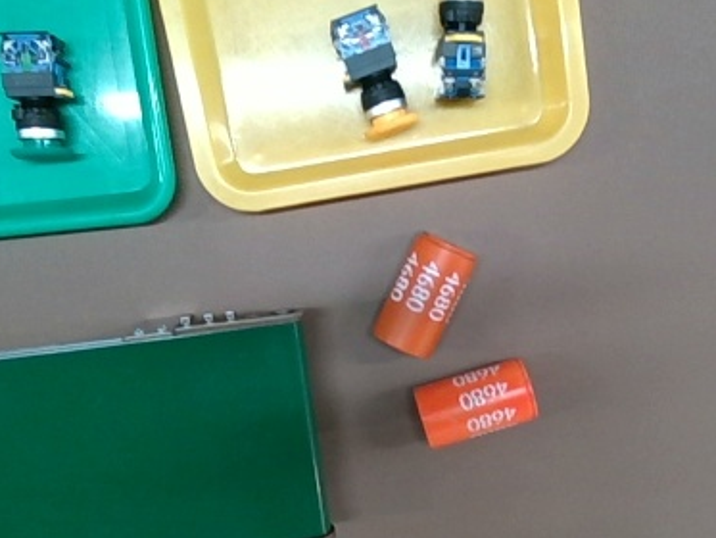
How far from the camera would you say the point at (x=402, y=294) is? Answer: 512 millimeters.
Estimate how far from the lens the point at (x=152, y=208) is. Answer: 509 millimeters.
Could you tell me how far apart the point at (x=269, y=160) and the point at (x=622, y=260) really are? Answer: 264 millimeters.
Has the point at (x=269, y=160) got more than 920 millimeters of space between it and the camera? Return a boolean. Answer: False
